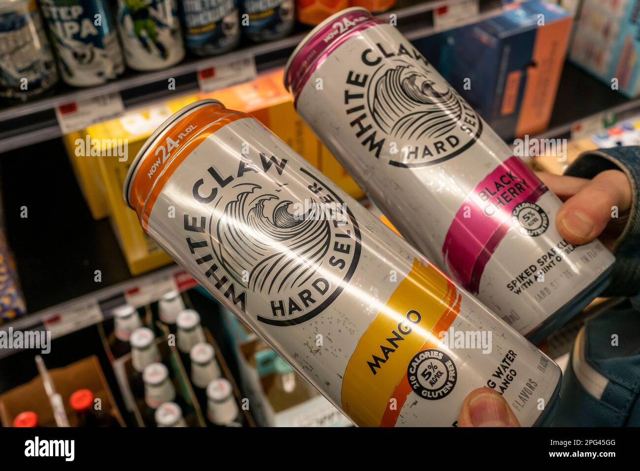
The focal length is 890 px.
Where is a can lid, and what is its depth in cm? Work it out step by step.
Position in the image: (153, 140)
Opposite edges: (122, 190), (208, 98)
Span in pixels = sqrt((208 - 122)^2 + (190 - 98)^2) = 126 px
Actual span ≈ 5.5 cm
Depth = focal length * actual span / span in pixels = 890 * 5.5 / 126 = 38.8 cm
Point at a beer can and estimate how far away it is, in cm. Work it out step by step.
Position in the image: (325, 275)
Opposite edges: (143, 147), (539, 423)
Span in pixels = sqrt((539 - 143)^2 + (423 - 147)^2) = 483 px
Actual span ≈ 19.9 cm
Depth = focal length * actual span / span in pixels = 890 * 19.9 / 483 = 36.7 cm
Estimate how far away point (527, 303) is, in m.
0.389
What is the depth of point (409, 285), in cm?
36.7
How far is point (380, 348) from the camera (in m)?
0.361
